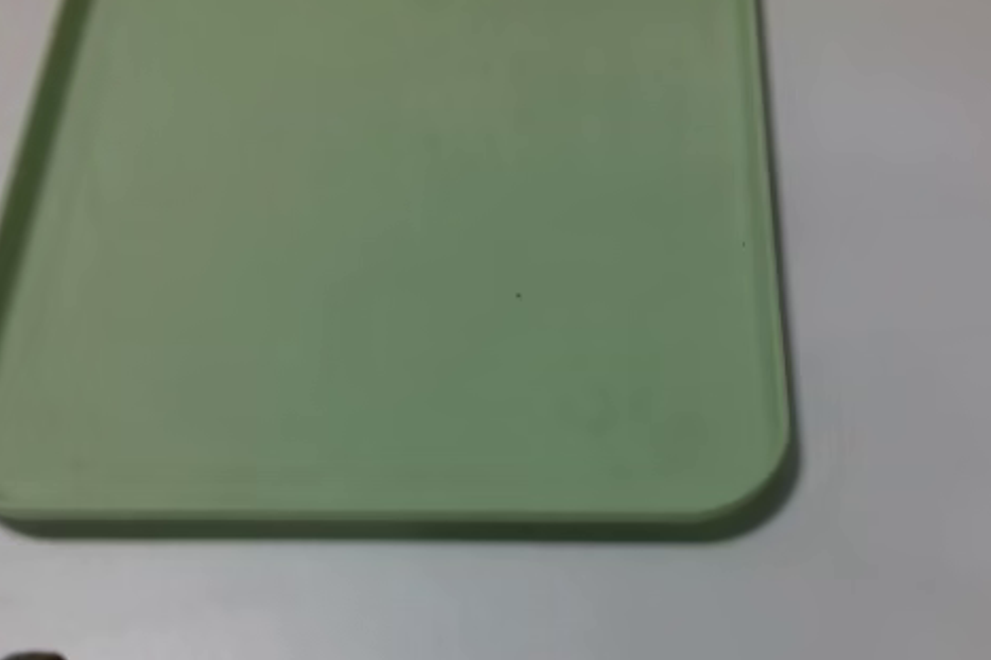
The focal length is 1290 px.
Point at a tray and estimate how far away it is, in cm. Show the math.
Position in the image: (385, 234)
Edges: (1, 217), (773, 217)
Size in pixels = 773 − 1 = 772 px
Physical size ≈ 26.5 cm
Depth = focal length × physical size / size in pixels = 1290 × 26.5 / 772 = 44.3 cm
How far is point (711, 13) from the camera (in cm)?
49.7
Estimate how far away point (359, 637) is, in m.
0.374
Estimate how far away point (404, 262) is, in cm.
44.1
